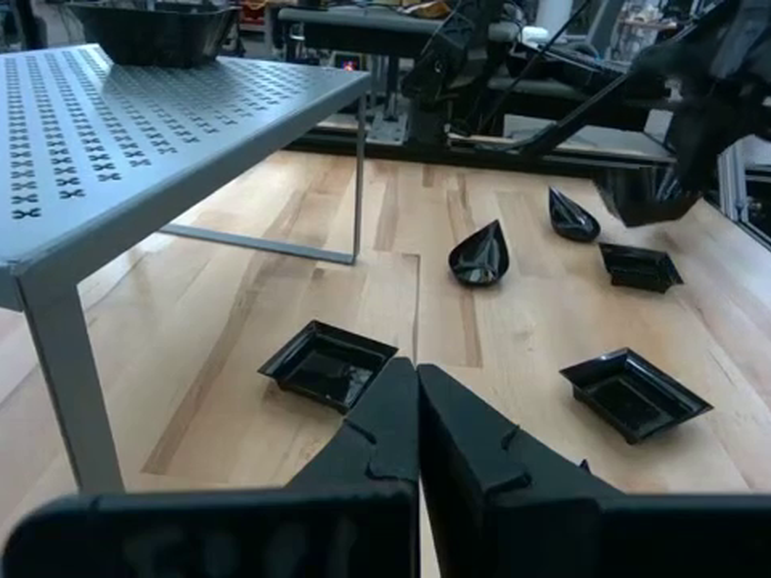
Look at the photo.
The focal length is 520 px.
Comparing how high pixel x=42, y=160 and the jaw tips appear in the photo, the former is higher.
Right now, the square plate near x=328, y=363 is 0.222 m from the gripper tips.
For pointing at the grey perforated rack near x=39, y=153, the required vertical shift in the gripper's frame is up.
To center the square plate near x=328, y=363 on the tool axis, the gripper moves 0.039 m to the left and 0.097 m down.
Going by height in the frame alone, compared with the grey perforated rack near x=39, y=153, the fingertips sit lower.
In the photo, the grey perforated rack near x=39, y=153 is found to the left of the gripper.
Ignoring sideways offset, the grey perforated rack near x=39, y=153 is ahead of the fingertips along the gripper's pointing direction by 0.092 m.
